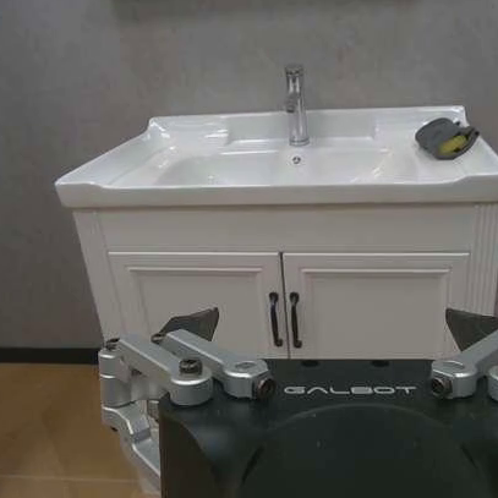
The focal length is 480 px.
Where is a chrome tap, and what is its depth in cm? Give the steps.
Position in the image: (295, 72)
Opposite edges: (291, 65), (298, 145)
Size in pixels = sqrt((298 - 291)**2 + (145 - 65)**2) = 80 px
Real size ~ 19.1 cm
Depth = focal length * real size / size in pixels = 480 * 19.1 / 80 = 114.6 cm
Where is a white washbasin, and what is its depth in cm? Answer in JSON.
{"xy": [362, 156], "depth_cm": 111.5}
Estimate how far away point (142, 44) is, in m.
1.188
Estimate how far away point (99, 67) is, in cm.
121.8
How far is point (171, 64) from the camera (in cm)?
120.0
